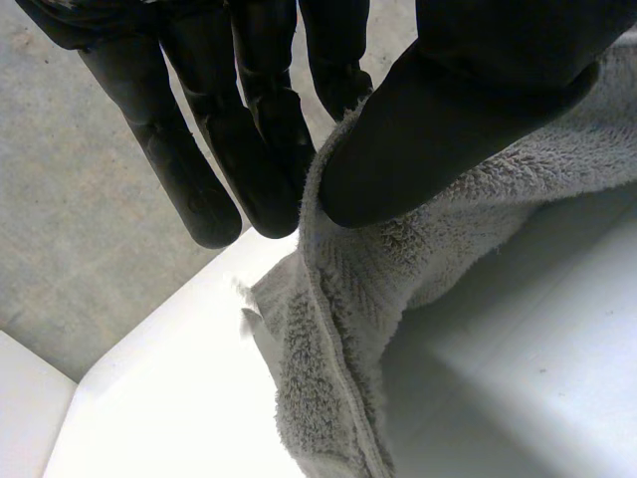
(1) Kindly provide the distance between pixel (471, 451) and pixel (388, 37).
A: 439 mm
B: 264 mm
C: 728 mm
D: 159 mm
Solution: C
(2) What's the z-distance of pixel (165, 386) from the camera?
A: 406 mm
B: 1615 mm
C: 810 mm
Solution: A
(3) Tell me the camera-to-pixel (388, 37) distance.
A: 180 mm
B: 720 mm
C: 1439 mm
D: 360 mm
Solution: B
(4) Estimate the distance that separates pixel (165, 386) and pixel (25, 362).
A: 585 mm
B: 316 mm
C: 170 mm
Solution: B
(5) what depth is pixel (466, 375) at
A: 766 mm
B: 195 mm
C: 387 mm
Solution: B
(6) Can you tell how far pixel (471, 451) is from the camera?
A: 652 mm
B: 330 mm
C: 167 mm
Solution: C
